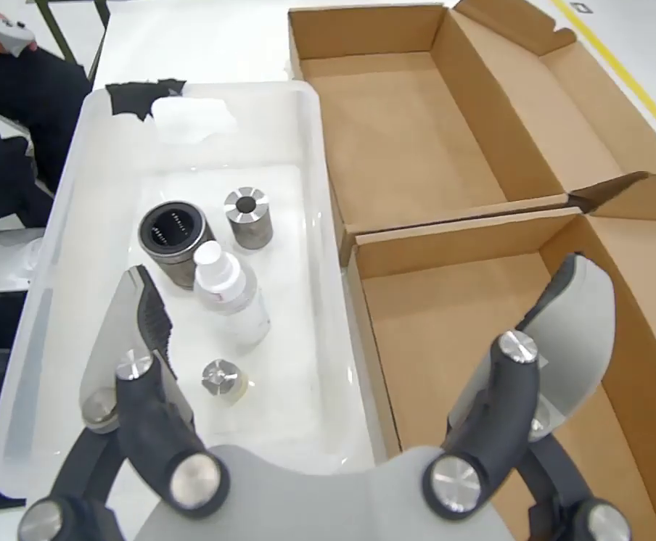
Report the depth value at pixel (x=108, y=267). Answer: about 0.31 m
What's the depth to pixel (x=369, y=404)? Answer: about 0.27 m
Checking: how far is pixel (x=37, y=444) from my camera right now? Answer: about 0.21 m
